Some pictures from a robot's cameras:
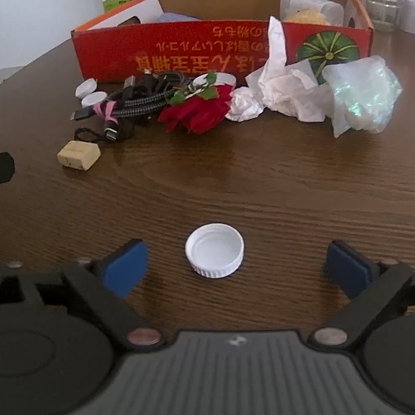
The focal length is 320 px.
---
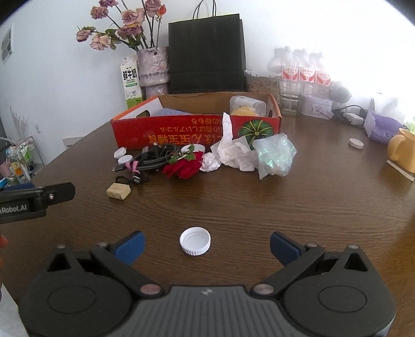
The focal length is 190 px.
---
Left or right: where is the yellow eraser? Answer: Left.
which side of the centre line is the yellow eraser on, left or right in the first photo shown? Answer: Left.
